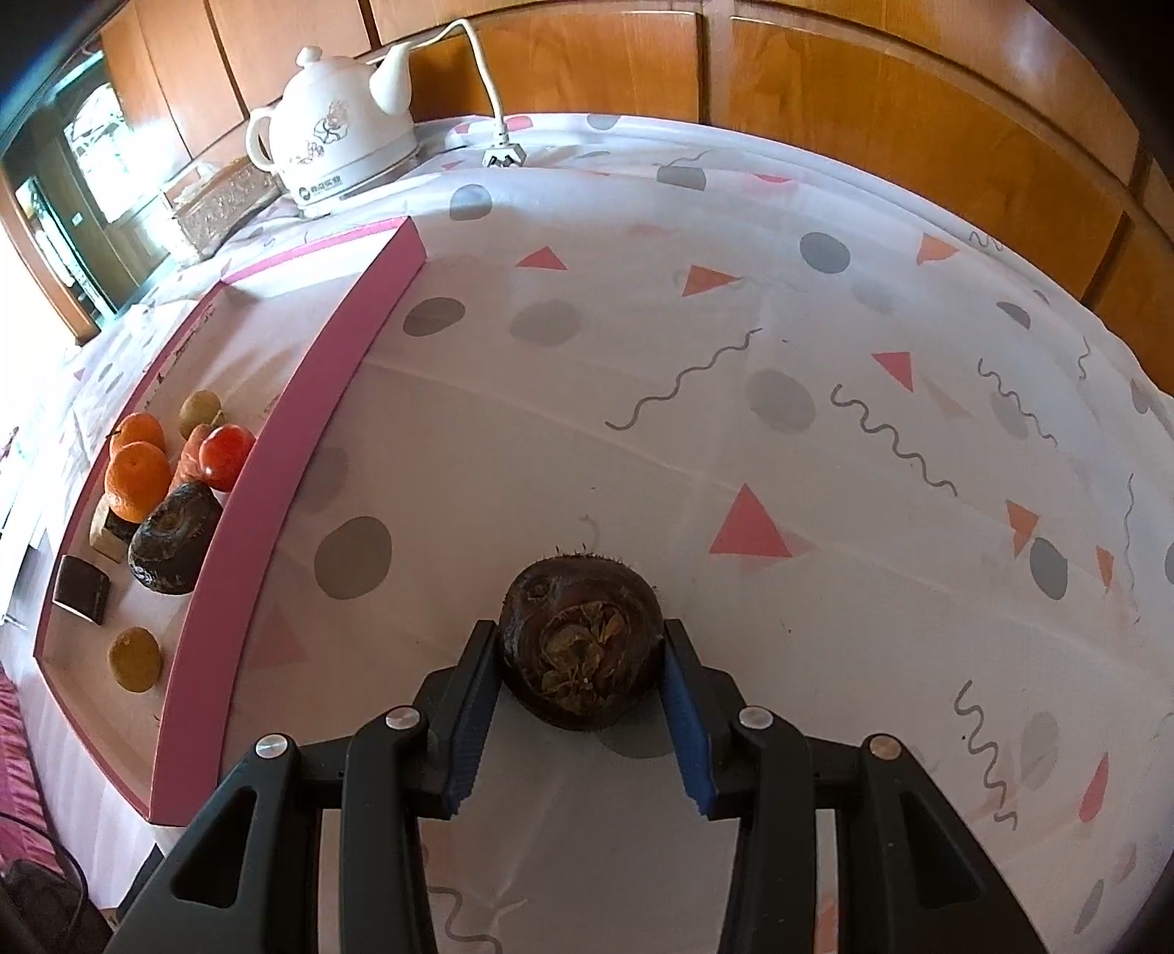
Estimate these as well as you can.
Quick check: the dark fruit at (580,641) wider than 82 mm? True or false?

false

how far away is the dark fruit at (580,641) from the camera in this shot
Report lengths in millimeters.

99 mm from the camera.

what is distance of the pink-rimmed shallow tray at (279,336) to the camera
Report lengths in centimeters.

It's about 20.7 cm away.

